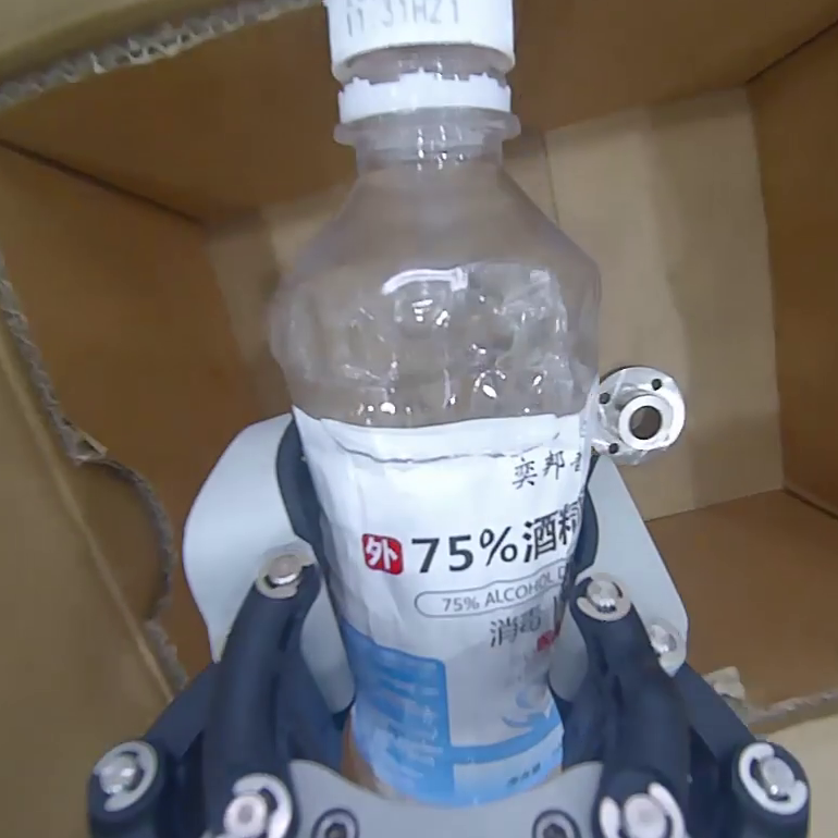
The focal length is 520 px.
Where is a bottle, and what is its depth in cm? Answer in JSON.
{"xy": [432, 330], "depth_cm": 8.2}
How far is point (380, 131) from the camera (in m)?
0.083
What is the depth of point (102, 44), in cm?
11.4
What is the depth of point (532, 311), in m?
0.085
